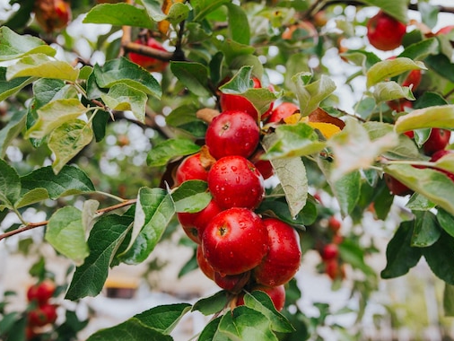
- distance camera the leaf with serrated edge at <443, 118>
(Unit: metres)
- 0.436 metres
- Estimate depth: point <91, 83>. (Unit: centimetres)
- 55.1 centimetres
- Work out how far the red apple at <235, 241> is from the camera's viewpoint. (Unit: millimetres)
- 498 millimetres
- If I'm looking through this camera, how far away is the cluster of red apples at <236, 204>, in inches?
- 21.1 inches
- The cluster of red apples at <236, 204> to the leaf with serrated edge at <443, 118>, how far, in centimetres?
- 19.3 centimetres
